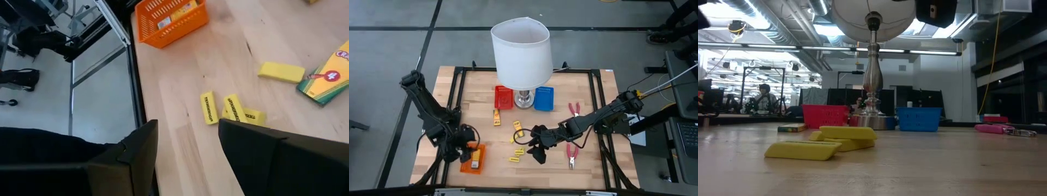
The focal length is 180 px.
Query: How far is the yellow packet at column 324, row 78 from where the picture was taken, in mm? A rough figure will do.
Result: 220
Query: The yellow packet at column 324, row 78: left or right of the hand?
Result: right
